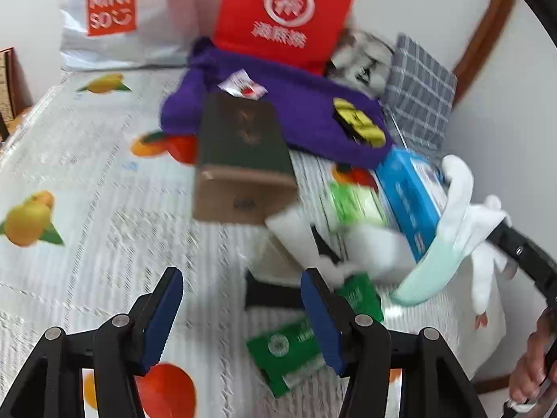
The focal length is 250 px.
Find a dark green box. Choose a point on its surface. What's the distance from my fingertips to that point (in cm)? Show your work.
Where the fingertips would meet: at (241, 273), depth ≈ 13.1 cm
Dark green box: at (242, 156), depth ≈ 18.6 cm
Forward = object depth − fingertip depth = 18.6 − 13.1 = 5.5 cm
Right of the fingertips ≈ 0.0 cm
Down from the fingertips ≈ -7.6 cm
Straight-line distance = √(forward² + right² + down²) = √(5.5² + 0.0² + (-7.6)²) = 9.4 cm
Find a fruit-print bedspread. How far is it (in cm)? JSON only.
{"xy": [86, 172], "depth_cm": 21.3}
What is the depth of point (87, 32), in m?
0.246
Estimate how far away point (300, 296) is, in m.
0.194
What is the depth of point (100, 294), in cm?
15.7
